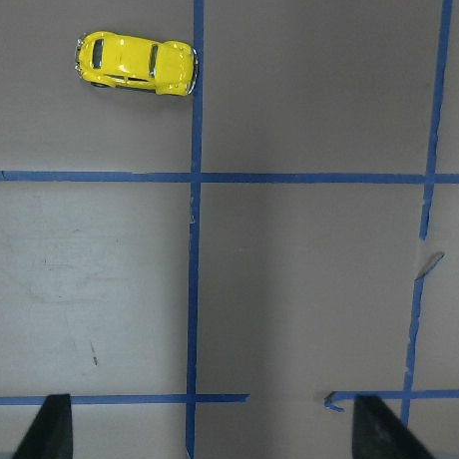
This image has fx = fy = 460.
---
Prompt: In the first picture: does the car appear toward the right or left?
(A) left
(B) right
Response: A

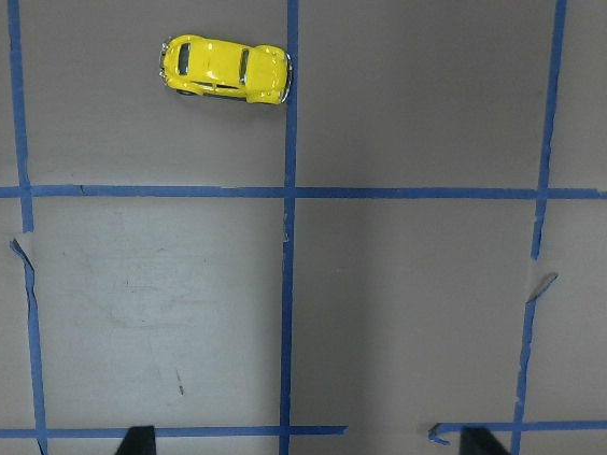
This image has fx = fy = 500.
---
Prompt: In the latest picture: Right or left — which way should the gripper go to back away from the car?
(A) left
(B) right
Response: B

